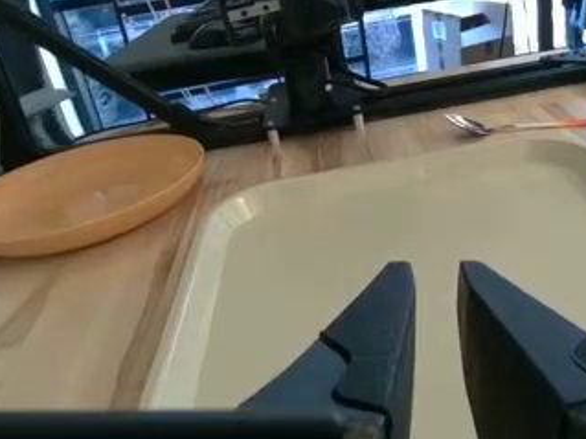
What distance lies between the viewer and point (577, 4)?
3.125 meters

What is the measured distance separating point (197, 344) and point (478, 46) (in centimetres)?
332.0

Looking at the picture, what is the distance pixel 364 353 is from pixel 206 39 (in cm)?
104.1

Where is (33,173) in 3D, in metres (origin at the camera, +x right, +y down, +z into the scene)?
(-0.285, -0.053, 0.713)

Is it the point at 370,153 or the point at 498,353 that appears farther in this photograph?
the point at 370,153

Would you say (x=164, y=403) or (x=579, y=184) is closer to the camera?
(x=164, y=403)

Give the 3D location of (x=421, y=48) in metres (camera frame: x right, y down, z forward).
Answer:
(0.765, -1.015, 3.425)

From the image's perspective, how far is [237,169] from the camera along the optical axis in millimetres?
689

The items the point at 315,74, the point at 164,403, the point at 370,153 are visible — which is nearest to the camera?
the point at 164,403

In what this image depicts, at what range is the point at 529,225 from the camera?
1.477 feet

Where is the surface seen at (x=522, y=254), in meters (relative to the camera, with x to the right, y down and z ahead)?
(0.167, 0.026, 0.418)

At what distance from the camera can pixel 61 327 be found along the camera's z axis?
1.541ft

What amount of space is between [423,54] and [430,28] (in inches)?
6.20

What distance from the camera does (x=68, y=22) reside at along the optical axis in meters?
3.492

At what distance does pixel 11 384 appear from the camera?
0.422 meters

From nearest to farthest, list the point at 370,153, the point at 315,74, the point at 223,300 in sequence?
the point at 223,300 < the point at 370,153 < the point at 315,74

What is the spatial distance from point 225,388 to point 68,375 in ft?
0.374

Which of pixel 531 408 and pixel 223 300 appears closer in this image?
pixel 531 408

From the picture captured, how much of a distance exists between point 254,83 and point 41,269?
1.936 ft

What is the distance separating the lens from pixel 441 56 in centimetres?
339.9

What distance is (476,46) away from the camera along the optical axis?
130.71 inches

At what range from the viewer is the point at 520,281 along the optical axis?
39.0 cm
